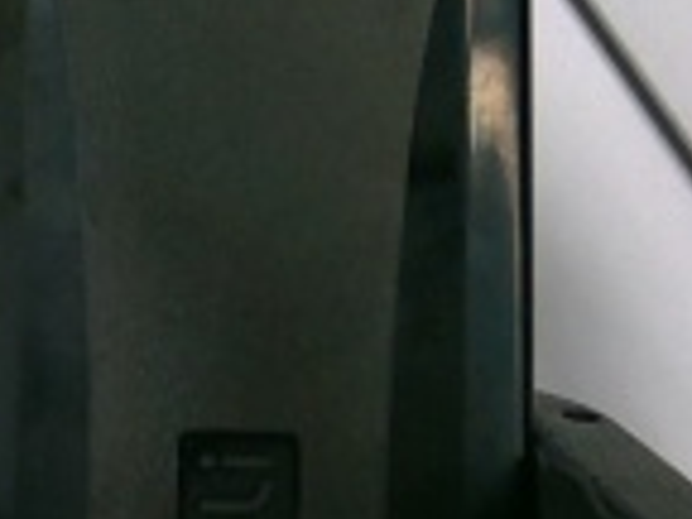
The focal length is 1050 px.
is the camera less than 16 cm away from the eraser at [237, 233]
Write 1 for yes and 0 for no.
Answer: 1
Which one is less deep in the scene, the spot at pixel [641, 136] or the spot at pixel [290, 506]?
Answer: spot at pixel [290, 506]
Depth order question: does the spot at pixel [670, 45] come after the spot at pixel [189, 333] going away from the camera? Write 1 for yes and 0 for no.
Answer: 1
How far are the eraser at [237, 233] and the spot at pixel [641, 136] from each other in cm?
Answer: 11.6
